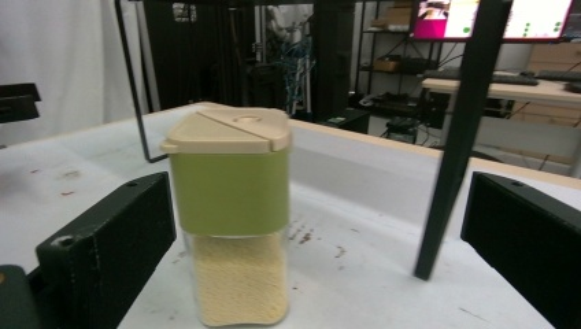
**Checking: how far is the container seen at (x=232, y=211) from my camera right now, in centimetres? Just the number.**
14.8

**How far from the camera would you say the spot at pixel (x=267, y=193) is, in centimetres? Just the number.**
14.6

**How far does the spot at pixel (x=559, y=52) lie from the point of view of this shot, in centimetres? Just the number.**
177.9

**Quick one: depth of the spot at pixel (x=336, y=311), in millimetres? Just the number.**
198

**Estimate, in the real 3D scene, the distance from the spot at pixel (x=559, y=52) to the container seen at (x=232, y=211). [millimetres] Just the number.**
2418

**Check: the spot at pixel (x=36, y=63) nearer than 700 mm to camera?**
No

